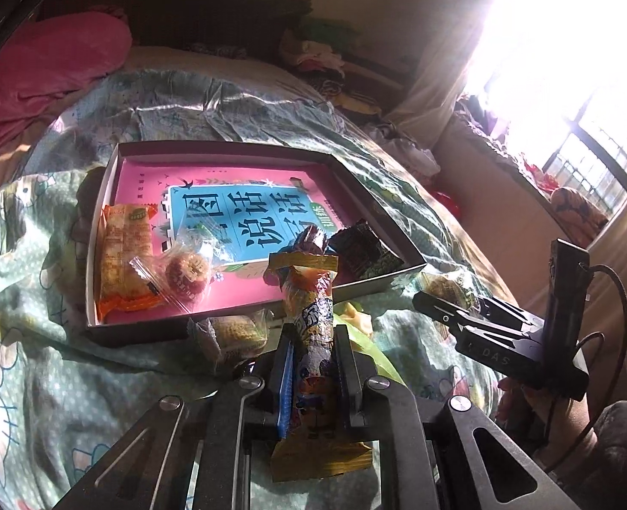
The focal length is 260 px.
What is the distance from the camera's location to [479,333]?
15.3 cm

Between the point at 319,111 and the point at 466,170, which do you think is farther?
the point at 466,170

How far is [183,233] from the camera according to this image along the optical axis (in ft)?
0.58

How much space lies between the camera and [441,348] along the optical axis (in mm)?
239

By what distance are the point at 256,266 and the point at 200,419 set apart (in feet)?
0.53

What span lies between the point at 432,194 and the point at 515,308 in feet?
4.50

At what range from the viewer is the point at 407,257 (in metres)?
0.29

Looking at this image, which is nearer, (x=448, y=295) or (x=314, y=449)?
(x=314, y=449)

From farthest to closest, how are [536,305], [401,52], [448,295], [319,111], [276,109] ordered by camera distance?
[401,52], [536,305], [319,111], [276,109], [448,295]

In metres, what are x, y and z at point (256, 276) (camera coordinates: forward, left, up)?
(0.211, 0.047, -0.017)

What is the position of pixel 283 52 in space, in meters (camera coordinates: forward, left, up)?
(1.450, 0.212, 1.426)

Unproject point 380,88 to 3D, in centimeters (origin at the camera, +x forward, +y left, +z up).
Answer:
(156.9, -47.0, 118.6)

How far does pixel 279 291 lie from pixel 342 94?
1.67 m

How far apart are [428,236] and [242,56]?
1650mm

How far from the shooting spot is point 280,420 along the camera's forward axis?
6.5 cm

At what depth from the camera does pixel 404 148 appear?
1.37 m

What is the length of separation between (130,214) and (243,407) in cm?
17.6

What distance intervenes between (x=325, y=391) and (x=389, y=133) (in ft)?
5.67

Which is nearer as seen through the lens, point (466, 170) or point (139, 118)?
point (139, 118)

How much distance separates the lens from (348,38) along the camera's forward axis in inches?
53.14

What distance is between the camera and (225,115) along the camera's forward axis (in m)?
0.46

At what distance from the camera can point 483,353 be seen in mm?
147

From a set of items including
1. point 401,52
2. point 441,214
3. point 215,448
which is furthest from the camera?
point 401,52
